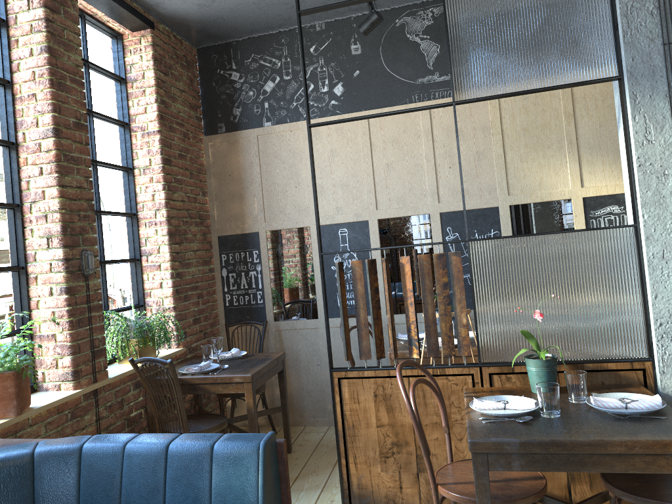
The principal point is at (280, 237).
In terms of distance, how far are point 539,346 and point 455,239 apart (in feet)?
6.46

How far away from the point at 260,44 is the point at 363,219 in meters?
1.74

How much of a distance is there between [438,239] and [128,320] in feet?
7.82

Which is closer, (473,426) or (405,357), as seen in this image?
(473,426)

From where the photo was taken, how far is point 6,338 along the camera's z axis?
3029 millimetres

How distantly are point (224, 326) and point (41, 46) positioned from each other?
2711 mm

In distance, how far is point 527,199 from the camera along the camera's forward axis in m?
4.31

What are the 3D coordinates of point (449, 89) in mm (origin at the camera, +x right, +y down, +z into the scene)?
(1303, -1146, 4493)

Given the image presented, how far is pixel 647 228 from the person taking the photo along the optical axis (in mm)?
2511

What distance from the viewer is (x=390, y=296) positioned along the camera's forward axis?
9.42 ft

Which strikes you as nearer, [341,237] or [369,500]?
[369,500]

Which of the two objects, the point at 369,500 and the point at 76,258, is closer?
the point at 369,500

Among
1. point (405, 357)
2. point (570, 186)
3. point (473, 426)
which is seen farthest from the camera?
point (570, 186)

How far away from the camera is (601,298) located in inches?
103

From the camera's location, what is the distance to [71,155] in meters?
3.24

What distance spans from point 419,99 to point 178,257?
2245mm

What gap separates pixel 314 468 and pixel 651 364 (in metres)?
2.16

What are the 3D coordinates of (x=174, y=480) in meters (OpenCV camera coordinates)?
(-0.36, 0.82, 1.96)

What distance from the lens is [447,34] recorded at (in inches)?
109

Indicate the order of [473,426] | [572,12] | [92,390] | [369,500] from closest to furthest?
[473,426] < [572,12] < [369,500] < [92,390]

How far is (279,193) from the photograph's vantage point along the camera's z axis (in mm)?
4861

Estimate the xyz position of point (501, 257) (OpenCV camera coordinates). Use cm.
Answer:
(105, 10, 274)

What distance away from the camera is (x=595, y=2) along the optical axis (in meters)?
2.63
